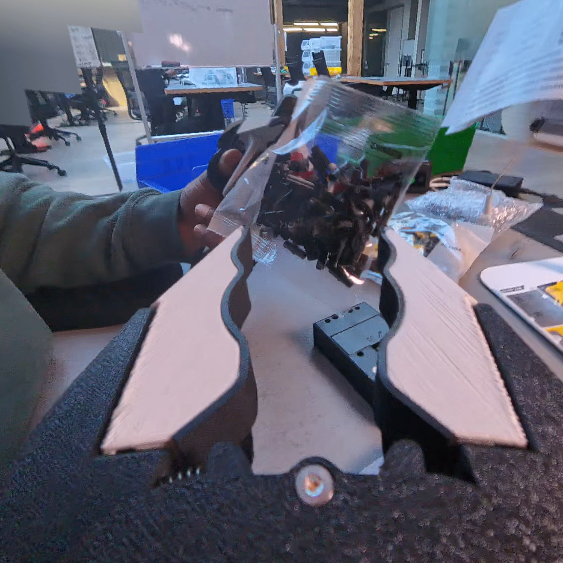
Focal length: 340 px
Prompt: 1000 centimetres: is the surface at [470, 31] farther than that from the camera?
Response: No.

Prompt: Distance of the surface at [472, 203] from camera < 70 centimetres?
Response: Yes.

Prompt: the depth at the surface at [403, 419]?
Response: 6.9 centimetres.

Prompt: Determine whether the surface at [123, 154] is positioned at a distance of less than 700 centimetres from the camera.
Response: Yes.

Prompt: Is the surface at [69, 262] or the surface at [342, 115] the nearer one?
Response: The surface at [342, 115].

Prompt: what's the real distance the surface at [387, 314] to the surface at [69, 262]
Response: 34.4 centimetres.

